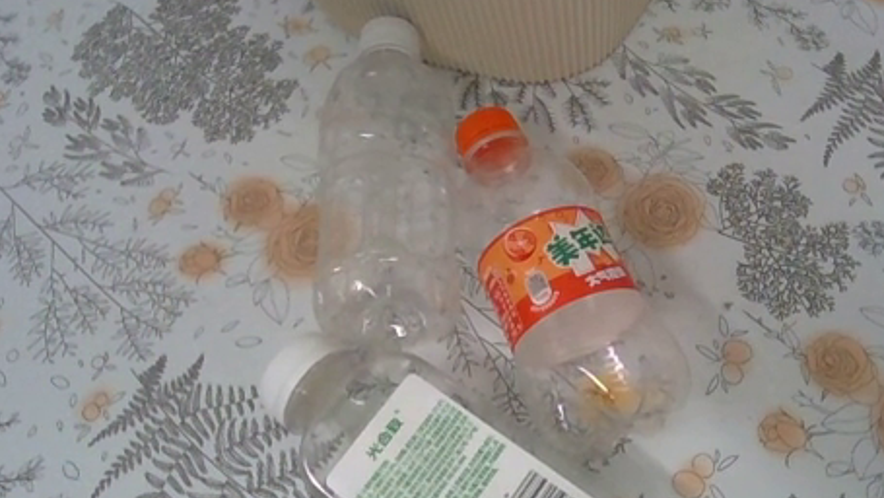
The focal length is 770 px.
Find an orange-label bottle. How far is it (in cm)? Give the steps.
Pixel: (558, 257)
Edges: (490, 296), (609, 238)
Apparent size = √((609 − 490)² + (296 − 238)²) = 132 px
True size ≈ 5.3 cm
Depth = focal length × true size ÷ apparent size = 770 × 5.3 ÷ 132 = 30.9 cm
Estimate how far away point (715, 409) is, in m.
0.323
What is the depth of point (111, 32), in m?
0.461
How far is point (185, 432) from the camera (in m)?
0.340
